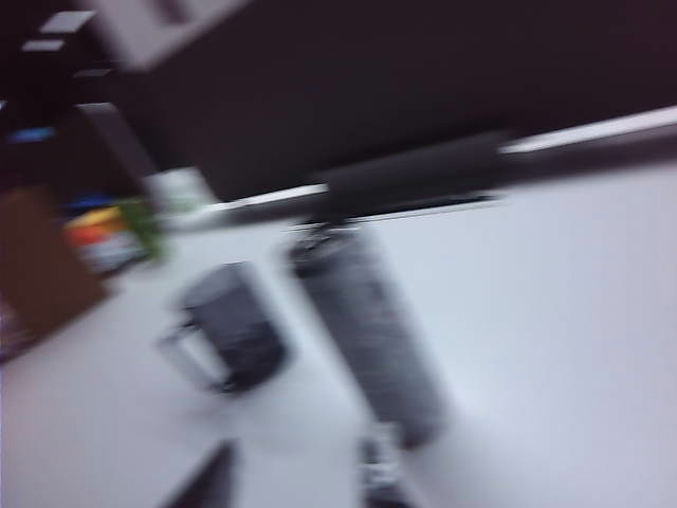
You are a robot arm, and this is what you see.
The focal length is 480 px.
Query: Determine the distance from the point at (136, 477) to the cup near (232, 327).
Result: 5.7 inches or so.
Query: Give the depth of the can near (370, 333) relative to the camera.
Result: It's roughly 11.0 inches from the lens.
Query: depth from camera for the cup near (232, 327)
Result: Depth: 16.9 inches.
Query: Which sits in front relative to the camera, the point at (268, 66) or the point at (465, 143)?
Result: The point at (465, 143) is the nearer one.
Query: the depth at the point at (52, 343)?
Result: The depth is 32.9 inches.
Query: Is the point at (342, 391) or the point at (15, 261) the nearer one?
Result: That would be the point at (342, 391).
